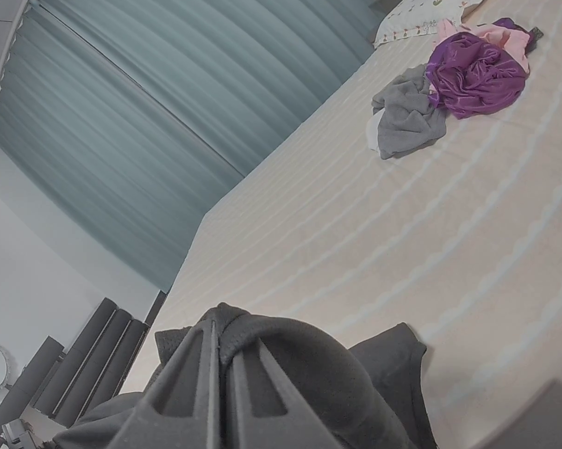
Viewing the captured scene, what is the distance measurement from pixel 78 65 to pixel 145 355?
2086 millimetres

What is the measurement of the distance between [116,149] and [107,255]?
1217mm

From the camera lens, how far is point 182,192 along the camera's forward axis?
184.4 centimetres

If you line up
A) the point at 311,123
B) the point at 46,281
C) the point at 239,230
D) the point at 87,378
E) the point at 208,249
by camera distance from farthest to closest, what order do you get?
the point at 46,281
the point at 87,378
the point at 311,123
the point at 208,249
the point at 239,230

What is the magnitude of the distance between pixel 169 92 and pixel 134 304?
207.1 centimetres

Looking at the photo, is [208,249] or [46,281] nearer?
[208,249]

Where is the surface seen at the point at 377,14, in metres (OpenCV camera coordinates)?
(0.750, -1.366, 1.279)

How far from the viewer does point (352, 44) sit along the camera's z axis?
1.367 meters

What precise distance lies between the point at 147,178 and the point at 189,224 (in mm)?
547

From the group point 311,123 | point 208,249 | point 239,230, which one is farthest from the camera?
point 311,123

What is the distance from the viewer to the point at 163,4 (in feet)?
3.533

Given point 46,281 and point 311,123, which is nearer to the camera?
point 311,123

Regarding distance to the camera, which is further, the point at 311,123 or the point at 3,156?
the point at 3,156

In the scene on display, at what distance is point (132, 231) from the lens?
204.4cm

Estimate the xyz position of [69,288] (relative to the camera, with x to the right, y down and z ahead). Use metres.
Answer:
(-2.079, 0.728, 1.789)

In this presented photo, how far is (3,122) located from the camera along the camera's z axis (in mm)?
1257

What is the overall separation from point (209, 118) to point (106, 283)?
1892 mm

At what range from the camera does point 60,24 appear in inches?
37.53

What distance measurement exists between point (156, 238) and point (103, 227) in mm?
609

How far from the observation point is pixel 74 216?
1.912 meters

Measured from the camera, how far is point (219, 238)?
1.009 metres

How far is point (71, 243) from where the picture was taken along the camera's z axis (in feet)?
5.905

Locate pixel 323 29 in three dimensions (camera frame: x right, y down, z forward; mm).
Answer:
(353, -1236, 1302)
